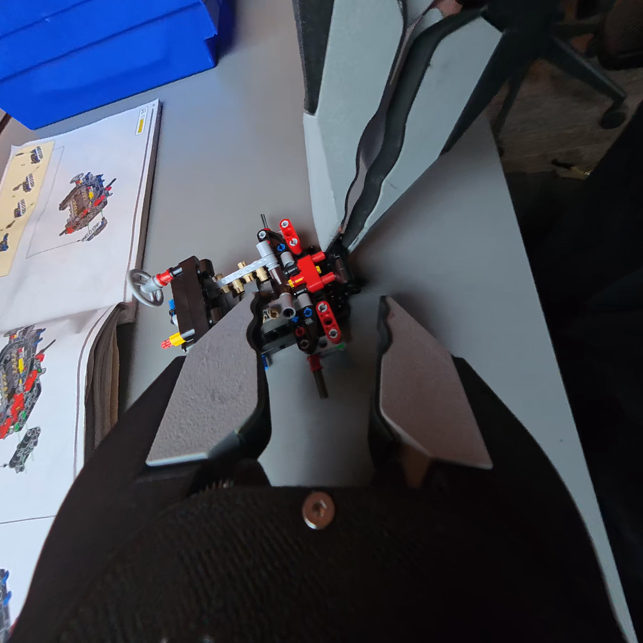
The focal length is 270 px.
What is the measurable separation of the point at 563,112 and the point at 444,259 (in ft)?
4.558

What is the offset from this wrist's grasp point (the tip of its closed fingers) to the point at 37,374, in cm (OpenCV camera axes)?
(-18.5, 5.0, 2.4)

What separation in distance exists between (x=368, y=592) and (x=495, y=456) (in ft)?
0.134

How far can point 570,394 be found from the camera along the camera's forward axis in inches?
5.40

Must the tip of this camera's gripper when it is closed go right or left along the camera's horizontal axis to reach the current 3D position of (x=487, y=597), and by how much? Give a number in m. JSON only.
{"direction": "right", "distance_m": 0.025}

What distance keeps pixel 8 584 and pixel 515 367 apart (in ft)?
0.975

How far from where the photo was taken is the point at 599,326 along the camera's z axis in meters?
0.132

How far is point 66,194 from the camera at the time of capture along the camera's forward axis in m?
0.276

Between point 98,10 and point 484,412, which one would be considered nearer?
point 484,412

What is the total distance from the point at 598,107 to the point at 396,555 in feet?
5.222

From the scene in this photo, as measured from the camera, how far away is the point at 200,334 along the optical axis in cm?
13.2

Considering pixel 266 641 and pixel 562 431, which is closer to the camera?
pixel 266 641

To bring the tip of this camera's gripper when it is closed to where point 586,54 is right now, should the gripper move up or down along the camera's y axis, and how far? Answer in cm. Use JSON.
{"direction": "up", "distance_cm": 99.2}

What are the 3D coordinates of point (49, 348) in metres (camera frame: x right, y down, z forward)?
(-0.182, 0.018, 0.181)

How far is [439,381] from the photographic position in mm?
82

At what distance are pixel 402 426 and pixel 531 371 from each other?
4.34 inches

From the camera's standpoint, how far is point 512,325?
0.147m

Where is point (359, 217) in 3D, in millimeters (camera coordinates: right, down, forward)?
(20, -54, 139)

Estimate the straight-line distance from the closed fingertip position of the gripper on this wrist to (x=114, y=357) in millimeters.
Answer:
149

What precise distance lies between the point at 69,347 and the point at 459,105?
0.251m

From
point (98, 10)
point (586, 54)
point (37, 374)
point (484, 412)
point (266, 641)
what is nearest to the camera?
point (266, 641)

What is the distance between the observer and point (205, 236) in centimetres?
21.7

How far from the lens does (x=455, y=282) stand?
0.531 feet

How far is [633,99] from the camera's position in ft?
3.113

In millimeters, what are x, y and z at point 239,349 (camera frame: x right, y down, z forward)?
(-29, 10, 94)

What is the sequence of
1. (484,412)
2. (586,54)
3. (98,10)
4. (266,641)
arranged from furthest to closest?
(586,54) > (98,10) > (484,412) > (266,641)

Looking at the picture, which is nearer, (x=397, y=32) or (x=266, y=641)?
(x=266, y=641)
